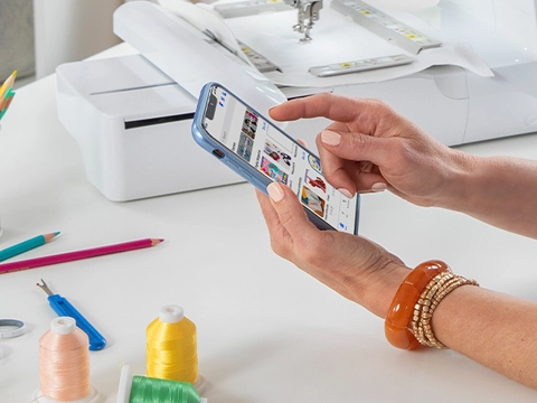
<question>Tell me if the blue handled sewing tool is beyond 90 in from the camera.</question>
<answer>no</answer>
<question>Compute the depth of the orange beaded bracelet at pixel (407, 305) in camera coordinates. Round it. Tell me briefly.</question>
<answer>Roughly 38 in.</answer>
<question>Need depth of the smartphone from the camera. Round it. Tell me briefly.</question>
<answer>Depth: 40 in.</answer>
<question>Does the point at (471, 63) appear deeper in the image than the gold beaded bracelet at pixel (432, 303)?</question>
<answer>yes</answer>
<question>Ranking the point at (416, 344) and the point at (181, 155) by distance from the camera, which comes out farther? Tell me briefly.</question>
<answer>It would be the point at (181, 155).</answer>
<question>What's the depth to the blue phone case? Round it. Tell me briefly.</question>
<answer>Roughly 39 in from the viewpoint.</answer>
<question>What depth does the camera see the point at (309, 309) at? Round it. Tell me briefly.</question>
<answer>The camera is 40 in from the point at (309, 309).</answer>
